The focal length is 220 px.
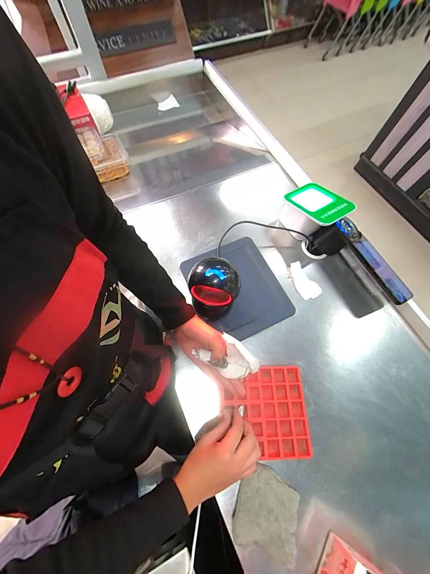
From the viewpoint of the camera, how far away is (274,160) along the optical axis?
0.699 meters

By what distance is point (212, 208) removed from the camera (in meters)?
0.630

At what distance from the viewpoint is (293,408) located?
1.318 feet

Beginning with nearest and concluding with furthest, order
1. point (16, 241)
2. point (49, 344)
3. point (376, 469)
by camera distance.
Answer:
1. point (16, 241)
2. point (49, 344)
3. point (376, 469)

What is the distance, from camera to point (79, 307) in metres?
0.185

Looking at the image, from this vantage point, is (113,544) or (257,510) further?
(257,510)

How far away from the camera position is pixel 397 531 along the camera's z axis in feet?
1.189

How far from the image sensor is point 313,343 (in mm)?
474

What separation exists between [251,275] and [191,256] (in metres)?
0.157

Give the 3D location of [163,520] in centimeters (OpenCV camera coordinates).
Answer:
(-6.5, 29.7, 27.8)

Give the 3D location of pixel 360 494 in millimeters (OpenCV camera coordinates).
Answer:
(250, 357, 376)

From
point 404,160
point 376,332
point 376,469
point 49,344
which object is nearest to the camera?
point 49,344

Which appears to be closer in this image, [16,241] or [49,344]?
[16,241]

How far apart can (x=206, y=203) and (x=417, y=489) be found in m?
0.749

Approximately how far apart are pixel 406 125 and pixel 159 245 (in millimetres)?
1642

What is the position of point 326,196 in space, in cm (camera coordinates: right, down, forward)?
(27.0, -22.0, 53.3)

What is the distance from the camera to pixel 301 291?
516 millimetres

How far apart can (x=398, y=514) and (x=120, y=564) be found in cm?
44.1

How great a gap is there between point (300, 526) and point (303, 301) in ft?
1.315

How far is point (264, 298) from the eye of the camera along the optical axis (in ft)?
1.674

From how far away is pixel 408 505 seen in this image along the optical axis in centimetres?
37.6

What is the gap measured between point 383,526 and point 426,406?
0.728 ft
